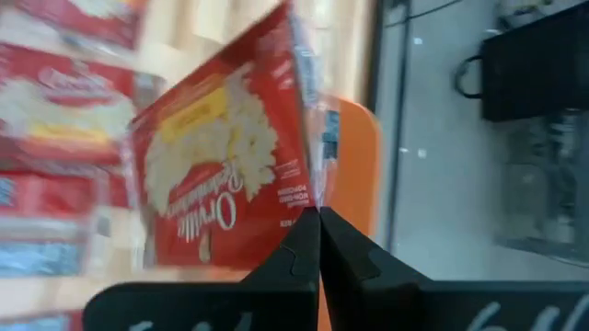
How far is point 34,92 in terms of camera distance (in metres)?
0.292

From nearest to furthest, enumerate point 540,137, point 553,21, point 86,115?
point 86,115
point 553,21
point 540,137

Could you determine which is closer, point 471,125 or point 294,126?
point 294,126

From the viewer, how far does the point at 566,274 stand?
9.464 ft

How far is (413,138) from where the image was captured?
1906 mm

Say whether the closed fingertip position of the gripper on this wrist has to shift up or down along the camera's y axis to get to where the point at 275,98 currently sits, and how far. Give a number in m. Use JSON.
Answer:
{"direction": "up", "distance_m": 0.046}

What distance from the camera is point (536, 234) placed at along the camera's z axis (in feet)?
7.642

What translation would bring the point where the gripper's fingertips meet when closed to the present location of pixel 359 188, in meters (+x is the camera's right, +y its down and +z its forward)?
(0.075, 0.010, 0.272)

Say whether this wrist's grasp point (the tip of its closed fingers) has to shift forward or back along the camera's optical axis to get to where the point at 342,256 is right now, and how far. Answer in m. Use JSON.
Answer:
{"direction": "back", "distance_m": 0.039}

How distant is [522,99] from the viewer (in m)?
1.929

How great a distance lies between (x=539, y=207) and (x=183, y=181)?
295.3 centimetres

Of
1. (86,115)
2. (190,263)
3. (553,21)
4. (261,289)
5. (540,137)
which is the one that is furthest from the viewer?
(540,137)

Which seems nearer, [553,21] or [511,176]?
[553,21]

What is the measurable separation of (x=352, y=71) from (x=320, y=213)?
1.477 ft

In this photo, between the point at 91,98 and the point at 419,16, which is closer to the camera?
the point at 91,98

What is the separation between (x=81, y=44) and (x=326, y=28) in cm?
33.6

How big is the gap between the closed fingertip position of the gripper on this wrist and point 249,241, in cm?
3.6

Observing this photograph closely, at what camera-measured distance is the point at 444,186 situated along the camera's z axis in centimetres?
204.0

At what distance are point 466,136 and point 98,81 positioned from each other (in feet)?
7.775

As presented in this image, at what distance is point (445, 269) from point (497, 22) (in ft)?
6.694

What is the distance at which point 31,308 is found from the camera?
286mm

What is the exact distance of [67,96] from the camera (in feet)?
1.002

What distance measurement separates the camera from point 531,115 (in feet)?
6.424

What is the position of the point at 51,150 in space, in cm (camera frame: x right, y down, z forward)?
(-24.0, -1.6, 29.3)

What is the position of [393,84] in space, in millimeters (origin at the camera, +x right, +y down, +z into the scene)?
(623, -512, 1835)

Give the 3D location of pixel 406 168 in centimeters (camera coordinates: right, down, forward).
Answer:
(71.3, 1.2, 186.6)

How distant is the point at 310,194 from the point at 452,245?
230.6 centimetres
